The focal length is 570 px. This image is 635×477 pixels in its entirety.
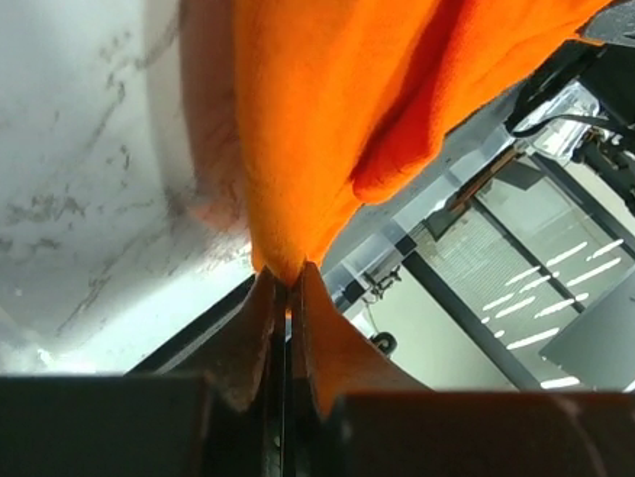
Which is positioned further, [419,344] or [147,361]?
[419,344]

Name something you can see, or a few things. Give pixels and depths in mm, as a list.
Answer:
- orange cloth (402, 9): 83 mm

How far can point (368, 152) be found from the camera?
132 millimetres

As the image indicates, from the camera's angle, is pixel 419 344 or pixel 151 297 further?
pixel 419 344

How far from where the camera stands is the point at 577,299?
423.5 centimetres

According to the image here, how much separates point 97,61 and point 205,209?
0.203 feet

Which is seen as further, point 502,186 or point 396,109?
point 502,186

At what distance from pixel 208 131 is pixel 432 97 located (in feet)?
0.172

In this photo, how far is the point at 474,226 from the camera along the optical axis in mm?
4361

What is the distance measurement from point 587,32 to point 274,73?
0.156 metres

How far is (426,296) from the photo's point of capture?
3.770 m

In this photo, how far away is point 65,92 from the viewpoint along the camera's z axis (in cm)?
5.3

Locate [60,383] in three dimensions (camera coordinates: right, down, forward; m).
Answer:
(-0.015, 0.009, 0.034)

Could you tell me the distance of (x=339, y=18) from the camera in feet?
0.232

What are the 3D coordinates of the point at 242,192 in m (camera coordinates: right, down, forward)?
(-0.017, -0.010, 0.125)

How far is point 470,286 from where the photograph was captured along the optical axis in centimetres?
443.0

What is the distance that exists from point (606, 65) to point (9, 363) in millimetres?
430

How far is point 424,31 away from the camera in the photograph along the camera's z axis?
98mm
